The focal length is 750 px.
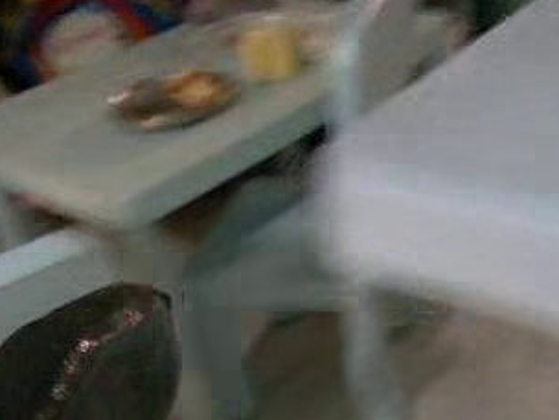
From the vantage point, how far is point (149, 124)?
106.4 centimetres

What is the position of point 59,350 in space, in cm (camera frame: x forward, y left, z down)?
(7.6, 2.2, 1.4)

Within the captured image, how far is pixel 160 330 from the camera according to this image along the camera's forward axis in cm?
9.4

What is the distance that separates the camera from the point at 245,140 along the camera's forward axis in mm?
984

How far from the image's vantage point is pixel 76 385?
0.07 metres

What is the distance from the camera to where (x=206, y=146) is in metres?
0.98

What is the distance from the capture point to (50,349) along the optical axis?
7.6 centimetres

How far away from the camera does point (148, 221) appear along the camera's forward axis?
2.944 feet

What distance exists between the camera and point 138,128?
107.3cm

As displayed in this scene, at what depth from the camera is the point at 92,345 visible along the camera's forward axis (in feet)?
0.26
